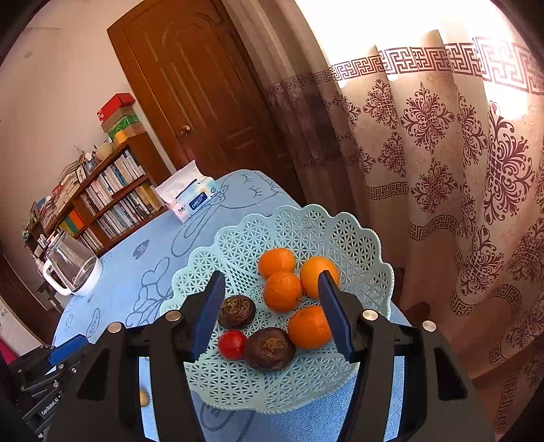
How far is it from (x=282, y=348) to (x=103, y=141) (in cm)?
163.2

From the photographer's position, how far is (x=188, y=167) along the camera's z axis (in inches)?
19.10

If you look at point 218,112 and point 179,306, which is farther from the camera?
point 218,112

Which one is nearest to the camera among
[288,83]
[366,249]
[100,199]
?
[366,249]

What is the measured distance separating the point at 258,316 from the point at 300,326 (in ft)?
0.22

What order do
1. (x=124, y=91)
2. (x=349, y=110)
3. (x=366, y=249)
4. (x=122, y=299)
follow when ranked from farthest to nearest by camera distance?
(x=124, y=91)
(x=349, y=110)
(x=122, y=299)
(x=366, y=249)

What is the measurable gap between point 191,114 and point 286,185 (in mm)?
828

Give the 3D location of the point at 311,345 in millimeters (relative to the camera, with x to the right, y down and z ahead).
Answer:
(33, 97, 142)

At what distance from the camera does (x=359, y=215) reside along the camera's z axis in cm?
102.7

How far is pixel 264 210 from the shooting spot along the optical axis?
0.36 metres

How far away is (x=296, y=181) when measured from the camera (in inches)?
57.40

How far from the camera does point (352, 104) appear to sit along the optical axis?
0.48 meters

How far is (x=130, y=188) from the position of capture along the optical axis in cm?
116.5

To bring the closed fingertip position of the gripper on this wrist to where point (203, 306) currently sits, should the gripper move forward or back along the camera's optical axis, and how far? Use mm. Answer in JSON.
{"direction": "back", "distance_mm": 42}

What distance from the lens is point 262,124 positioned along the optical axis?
49.34 inches

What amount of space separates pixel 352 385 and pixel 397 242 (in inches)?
29.34

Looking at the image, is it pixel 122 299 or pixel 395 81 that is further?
pixel 122 299

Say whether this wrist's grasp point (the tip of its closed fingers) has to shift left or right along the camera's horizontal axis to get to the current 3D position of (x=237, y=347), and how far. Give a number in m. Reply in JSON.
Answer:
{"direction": "left", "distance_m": 0.029}

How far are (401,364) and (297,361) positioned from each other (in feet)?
0.29

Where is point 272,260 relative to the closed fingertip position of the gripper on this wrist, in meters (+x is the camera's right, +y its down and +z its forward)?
(0.002, 0.004, 0.091)

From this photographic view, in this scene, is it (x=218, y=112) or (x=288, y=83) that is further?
(x=218, y=112)

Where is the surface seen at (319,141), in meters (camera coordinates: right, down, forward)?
(0.225, -0.369, 0.883)

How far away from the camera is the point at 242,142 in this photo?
1.31 metres

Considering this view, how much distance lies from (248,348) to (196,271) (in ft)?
0.39

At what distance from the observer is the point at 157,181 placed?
46.41 inches

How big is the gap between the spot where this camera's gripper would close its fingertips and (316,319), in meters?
0.05

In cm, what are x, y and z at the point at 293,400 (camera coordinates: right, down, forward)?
(1.4, 10.6, 9.1)
